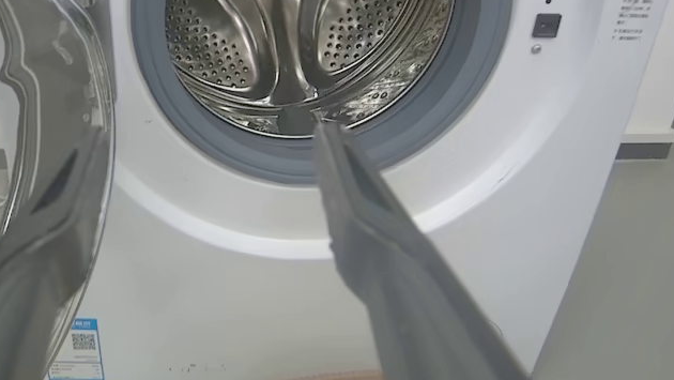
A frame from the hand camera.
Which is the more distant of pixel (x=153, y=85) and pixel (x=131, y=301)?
Pixel (x=131, y=301)
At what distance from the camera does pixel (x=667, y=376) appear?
84.0 cm
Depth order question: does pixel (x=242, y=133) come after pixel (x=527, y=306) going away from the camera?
No
